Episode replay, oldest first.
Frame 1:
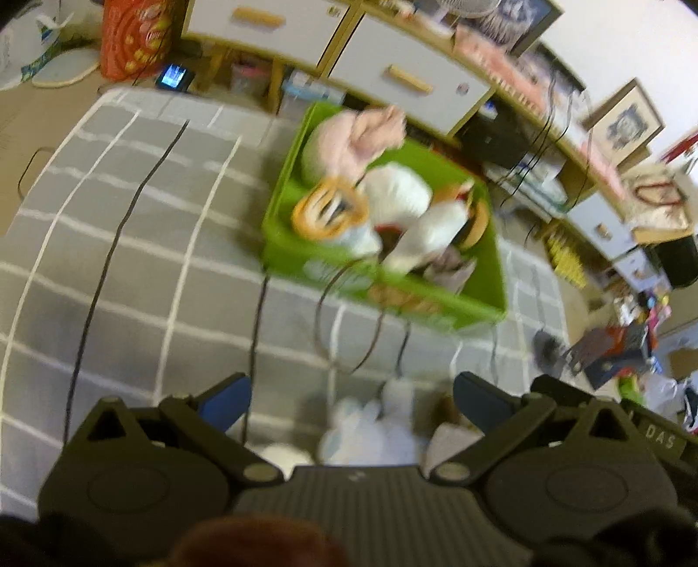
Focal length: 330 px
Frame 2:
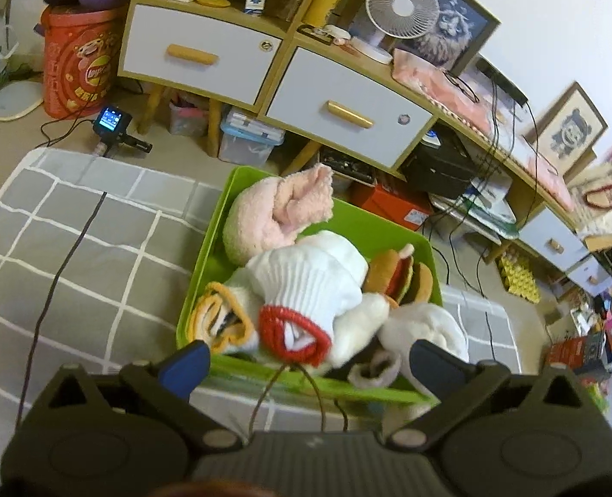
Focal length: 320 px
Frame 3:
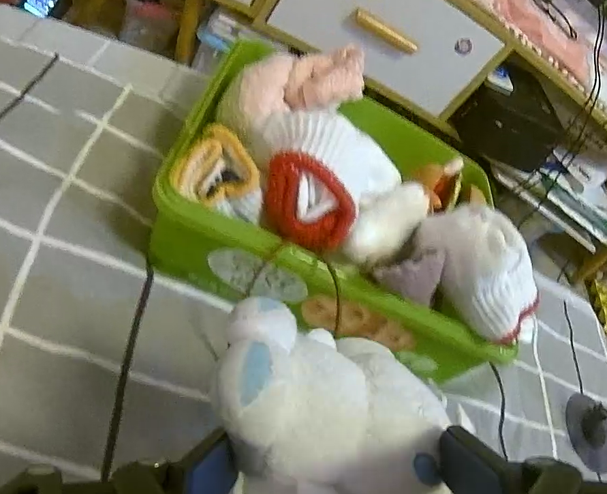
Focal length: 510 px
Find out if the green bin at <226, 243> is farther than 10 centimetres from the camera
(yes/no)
yes
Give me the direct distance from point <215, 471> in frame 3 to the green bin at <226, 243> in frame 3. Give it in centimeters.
15.9 centimetres
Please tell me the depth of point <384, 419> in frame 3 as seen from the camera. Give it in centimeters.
13.3 centimetres
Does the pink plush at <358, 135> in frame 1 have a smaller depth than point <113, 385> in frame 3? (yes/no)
no
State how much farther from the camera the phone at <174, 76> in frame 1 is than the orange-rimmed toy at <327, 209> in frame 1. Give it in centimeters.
31.9 centimetres
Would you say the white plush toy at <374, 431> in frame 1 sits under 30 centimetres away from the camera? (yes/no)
yes
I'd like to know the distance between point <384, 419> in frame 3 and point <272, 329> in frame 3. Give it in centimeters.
4.0 centimetres
